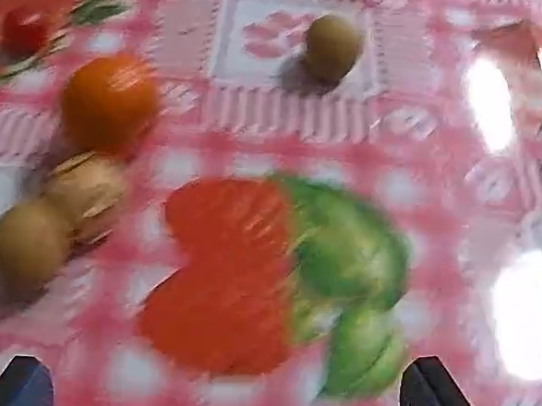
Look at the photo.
A gripper closing on the orange at 109,101 needs an opening of about 0.034 metres.
Between the orange at 109,101 and the cherry tomato at 27,26, the one closer to the camera is the orange.
